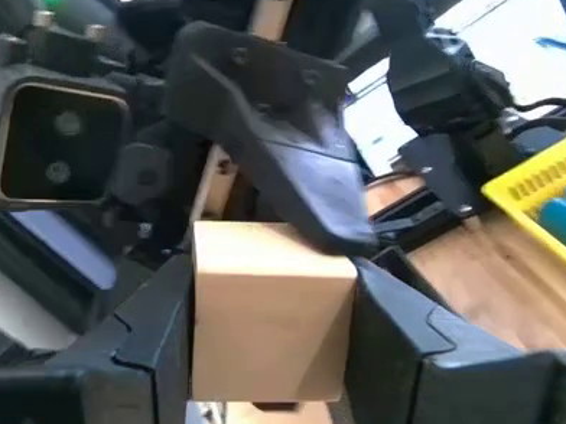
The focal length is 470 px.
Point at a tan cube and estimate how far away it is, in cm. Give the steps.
Position in the image: (272, 287)
Opposite edges: (196, 311), (350, 312)
Span in the image = sqrt((350 - 196)^2 + (312 - 311)^2) = 154 px
True span ≈ 2.9 cm
Depth = focal length * true span / span in the image = 470 * 2.9 / 154 = 8.9 cm
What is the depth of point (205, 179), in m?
0.163
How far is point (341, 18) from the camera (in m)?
0.161
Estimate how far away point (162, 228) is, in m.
0.176
